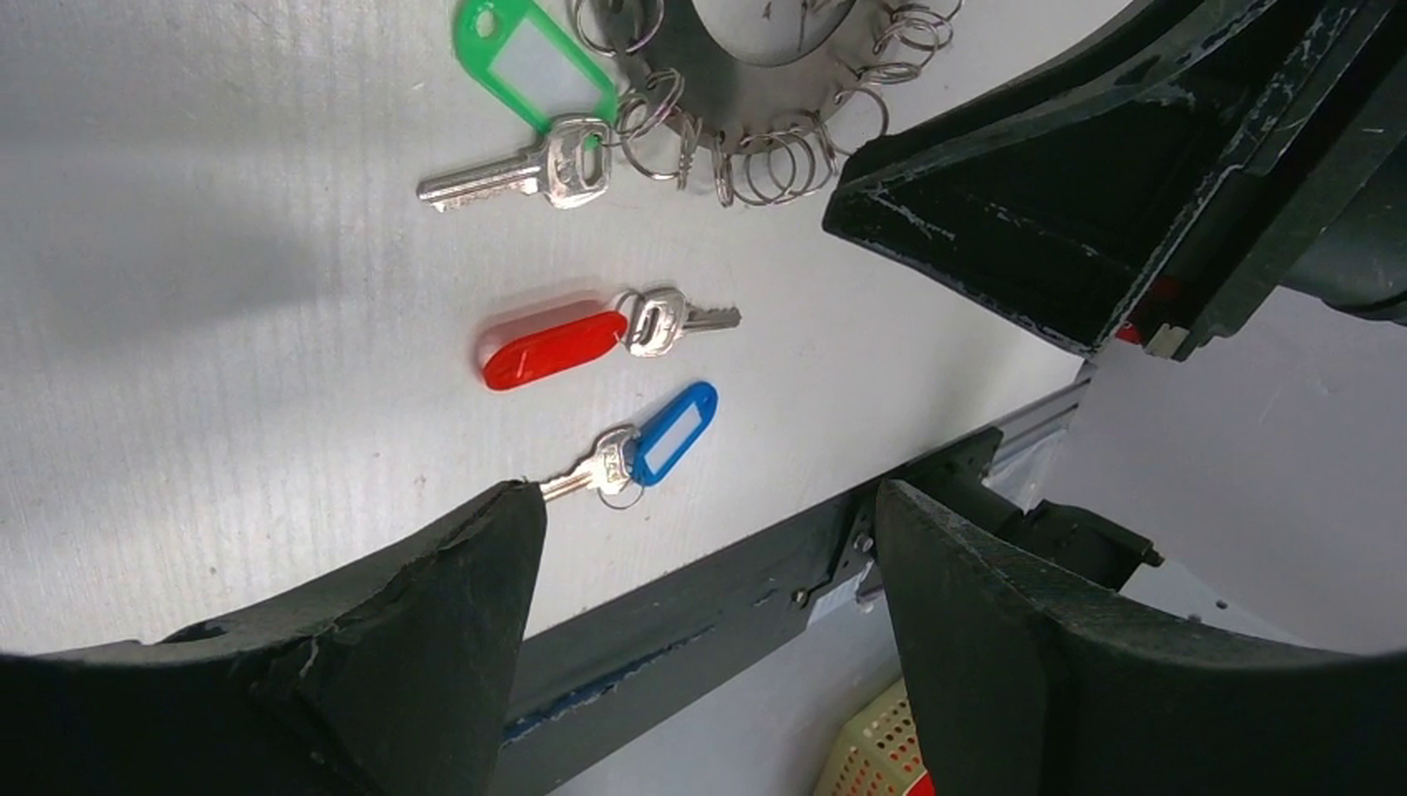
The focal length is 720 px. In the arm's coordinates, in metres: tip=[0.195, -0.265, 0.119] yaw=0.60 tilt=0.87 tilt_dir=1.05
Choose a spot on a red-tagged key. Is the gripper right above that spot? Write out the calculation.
Red-tagged key: at (564, 347)
Going straight down, the gripper lands at: (495, 369)
Gap right in the image ≈ 0.022 m
Gap up in the image ≈ 0.000 m
Image right, in the arm's axes = (cos(yaw), sin(yaw)) = (cos(0.60), sin(0.60)) = (0.825, 0.565)
Image up, in the arm's axes = (-sin(yaw), cos(yaw)) = (-0.565, 0.825)
Move = gap right × image right + gap up × image up = 0.022 × (0.825, 0.565) + 0.000 × (-0.565, 0.825) = (0.018, 0.012) m
Target = tip + move = (0.195, -0.265) + (0.018, 0.012) = (0.213, -0.253) m
Length of the move = √(0.018² + 0.012²) = 0.022 m
Lined up (within 0.02 m)? 0.022 ≥ 0.02, so no
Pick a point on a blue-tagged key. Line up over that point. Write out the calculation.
Blue-tagged key: at (676, 427)
Going straight down, the gripper lands at: (495, 369)
Gap right in the image ≈ 0.068 m
Gap up in the image ≈ -0.050 m
Image right, in the arm's axes = (cos(yaw), sin(yaw)) = (cos(0.60), sin(0.60)) = (0.825, 0.565)
Image up, in the arm's axes = (-sin(yaw), cos(yaw)) = (-0.565, 0.825)
Move = gap right × image right + gap up × image up = 0.068 × (0.825, 0.565) + (-0.050) × (-0.565, 0.825) = (0.084, -0.003) m
Target = tip + move = (0.195, -0.265) + (0.084, -0.003) = (0.279, -0.268) m
Length of the move = √(0.084² + (-0.003)²) = 0.084 m
Lined up already (within 0.02 m)? 0.084 ≥ 0.02, so no
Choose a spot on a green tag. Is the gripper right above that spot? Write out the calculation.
Green tag: at (520, 57)
Going straight down, the gripper lands at: (495, 369)
Gap right in the image ≈ 0.014 m
Gap up in the image ≈ 0.077 m
Image right, in the arm's axes = (cos(yaw), sin(yaw)) = (cos(0.60), sin(0.60)) = (0.825, 0.565)
Image up, in the arm's axes = (-sin(yaw), cos(yaw)) = (-0.565, 0.825)
Move = gap right × image right + gap up × image up = 0.014 × (0.825, 0.565) + 0.077 × (-0.565, 0.825) = (-0.032, 0.071) m
Target = tip + move = (0.195, -0.265) + (-0.032, 0.071) = (0.163, -0.194) m
Length of the move = √((-0.032)² + 0.071²) = 0.078 m
Lined up (within 0.02 m)? 0.078 ≥ 0.02, so no
